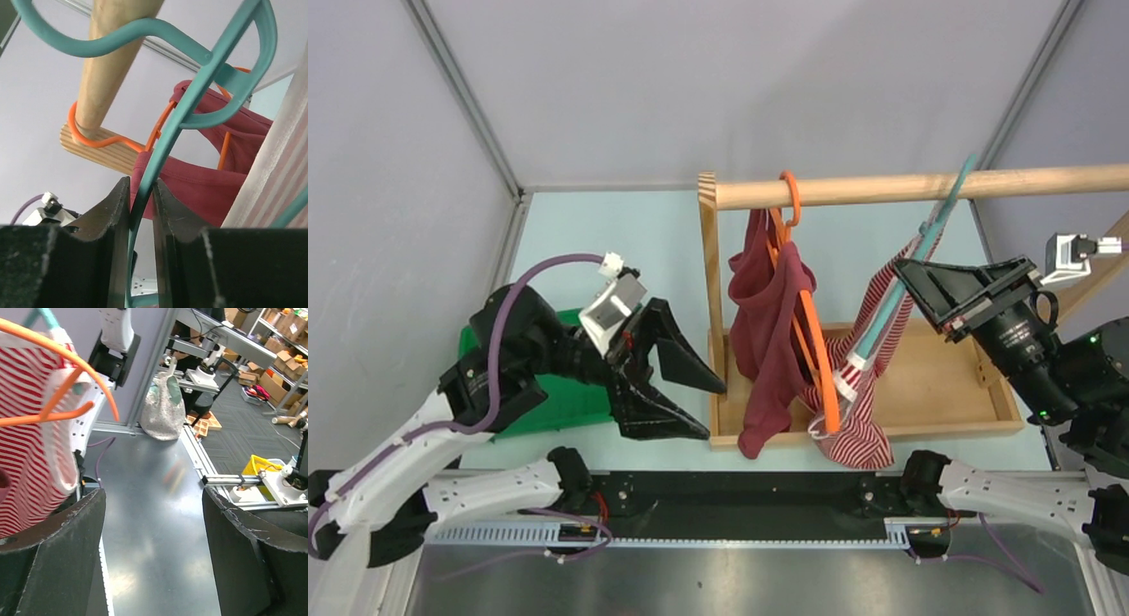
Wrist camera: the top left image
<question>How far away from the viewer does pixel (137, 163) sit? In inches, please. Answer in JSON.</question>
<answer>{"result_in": 10.4}</answer>
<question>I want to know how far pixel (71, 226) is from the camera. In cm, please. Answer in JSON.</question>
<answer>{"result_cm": 7.9}</answer>
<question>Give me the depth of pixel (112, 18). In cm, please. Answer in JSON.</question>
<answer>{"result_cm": 10.7}</answer>
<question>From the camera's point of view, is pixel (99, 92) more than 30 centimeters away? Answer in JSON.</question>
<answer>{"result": false}</answer>
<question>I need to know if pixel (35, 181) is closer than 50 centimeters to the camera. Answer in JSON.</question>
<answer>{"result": false}</answer>
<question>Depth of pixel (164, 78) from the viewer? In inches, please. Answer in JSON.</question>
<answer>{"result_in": 41.0}</answer>
